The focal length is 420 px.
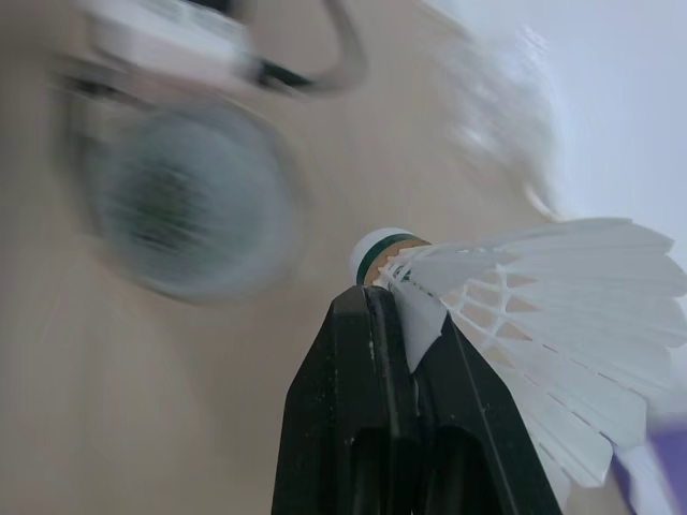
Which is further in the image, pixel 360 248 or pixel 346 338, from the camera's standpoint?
pixel 360 248

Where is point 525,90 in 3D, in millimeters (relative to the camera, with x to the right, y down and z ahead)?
(260, -247, 611)

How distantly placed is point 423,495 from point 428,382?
16 mm

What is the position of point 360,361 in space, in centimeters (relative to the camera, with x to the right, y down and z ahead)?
(0.2, 1.5, 6.4)

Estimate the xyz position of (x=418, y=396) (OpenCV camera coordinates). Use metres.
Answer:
(0.010, 0.020, 0.061)

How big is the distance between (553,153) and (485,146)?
0.114 metres

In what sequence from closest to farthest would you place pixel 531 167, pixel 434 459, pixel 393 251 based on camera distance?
pixel 434 459 < pixel 393 251 < pixel 531 167

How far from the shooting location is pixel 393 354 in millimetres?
66

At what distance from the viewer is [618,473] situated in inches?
16.41

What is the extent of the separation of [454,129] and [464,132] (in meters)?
0.015

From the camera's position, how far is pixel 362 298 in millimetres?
77

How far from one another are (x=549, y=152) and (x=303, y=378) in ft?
2.104

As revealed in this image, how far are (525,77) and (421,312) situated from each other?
651mm

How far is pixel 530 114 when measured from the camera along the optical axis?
60.3 cm

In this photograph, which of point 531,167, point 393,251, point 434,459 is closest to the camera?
point 434,459

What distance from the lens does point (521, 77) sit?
609 millimetres

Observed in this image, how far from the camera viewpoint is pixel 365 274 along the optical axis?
4.44 inches

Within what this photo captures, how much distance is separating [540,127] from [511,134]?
0.191 ft

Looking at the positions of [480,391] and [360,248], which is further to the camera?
[360,248]

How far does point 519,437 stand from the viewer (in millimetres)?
58

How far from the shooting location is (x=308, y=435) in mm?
59

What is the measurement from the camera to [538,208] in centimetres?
60.2
